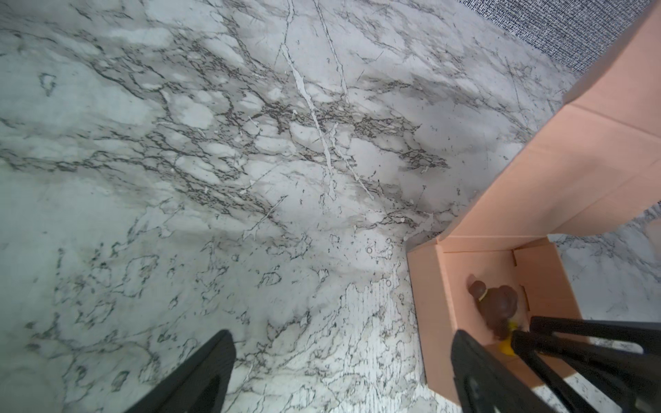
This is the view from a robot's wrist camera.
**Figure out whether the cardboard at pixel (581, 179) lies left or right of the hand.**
right

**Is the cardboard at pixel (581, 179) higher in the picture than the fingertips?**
yes

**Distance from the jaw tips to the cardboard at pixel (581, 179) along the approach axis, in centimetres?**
8.4 cm

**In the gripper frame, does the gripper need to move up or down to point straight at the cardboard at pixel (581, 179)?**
up

